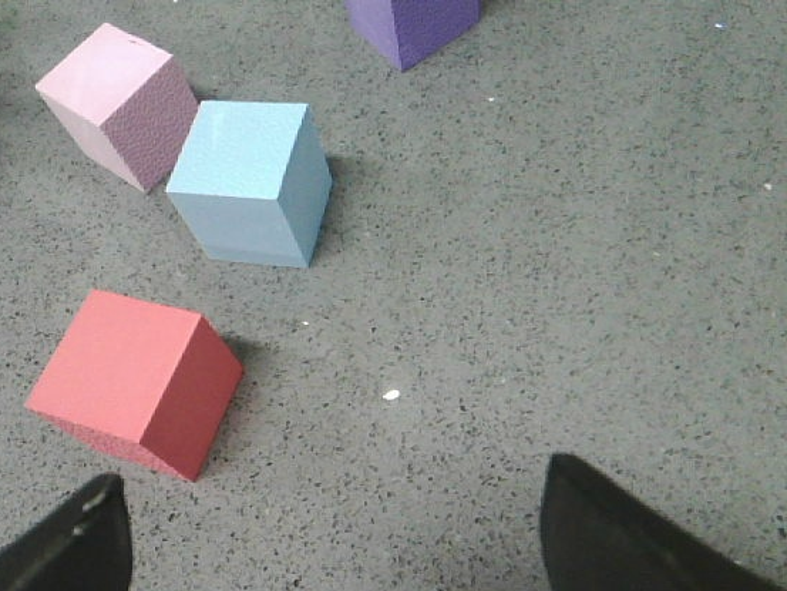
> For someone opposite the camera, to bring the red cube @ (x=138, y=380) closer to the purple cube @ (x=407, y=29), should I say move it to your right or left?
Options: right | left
left
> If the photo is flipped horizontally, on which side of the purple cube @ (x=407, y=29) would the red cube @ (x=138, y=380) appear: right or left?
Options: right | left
right
